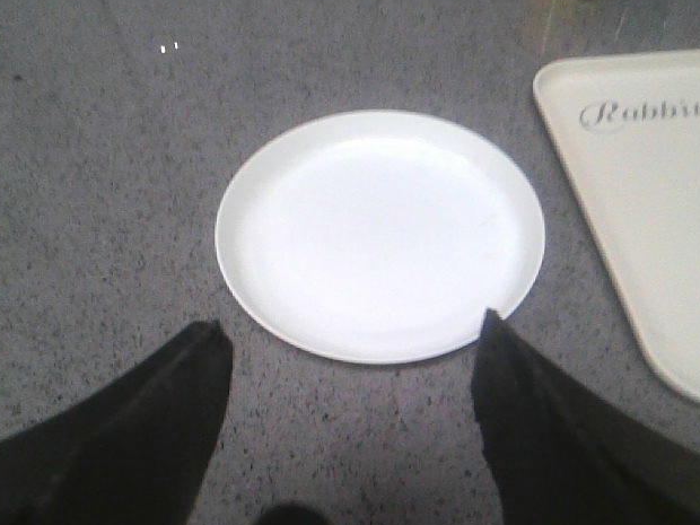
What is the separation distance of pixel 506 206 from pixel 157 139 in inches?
9.61

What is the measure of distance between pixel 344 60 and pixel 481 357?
36.9 centimetres

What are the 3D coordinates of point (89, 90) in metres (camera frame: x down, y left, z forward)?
(-0.134, 0.203, 0.430)

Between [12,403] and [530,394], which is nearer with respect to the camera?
[530,394]

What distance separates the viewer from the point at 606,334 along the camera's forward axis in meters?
0.287

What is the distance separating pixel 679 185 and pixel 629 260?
68 millimetres

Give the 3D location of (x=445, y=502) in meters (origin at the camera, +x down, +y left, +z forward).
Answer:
(0.102, -0.041, 0.243)

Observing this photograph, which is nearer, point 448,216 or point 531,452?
point 531,452

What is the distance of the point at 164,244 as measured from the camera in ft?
1.107

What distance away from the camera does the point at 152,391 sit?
3.41 inches

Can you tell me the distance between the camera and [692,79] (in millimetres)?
395

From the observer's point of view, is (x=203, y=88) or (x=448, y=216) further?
(x=203, y=88)

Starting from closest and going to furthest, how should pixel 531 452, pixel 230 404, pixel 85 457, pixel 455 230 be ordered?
pixel 85 457 < pixel 531 452 < pixel 230 404 < pixel 455 230

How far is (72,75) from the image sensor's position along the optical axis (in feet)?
1.456

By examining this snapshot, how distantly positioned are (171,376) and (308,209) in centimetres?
25.9

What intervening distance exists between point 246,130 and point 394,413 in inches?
9.08

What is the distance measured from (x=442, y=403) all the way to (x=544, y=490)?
0.183 meters

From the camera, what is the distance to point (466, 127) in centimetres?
38.6

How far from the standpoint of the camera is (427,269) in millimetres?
315

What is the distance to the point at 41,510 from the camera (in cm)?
6.3

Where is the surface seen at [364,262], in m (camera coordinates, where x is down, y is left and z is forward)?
(0.000, -0.008, 0.321)

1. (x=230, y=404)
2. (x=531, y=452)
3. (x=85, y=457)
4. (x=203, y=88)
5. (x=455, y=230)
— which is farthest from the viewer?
(x=203, y=88)

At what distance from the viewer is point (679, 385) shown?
0.842 feet
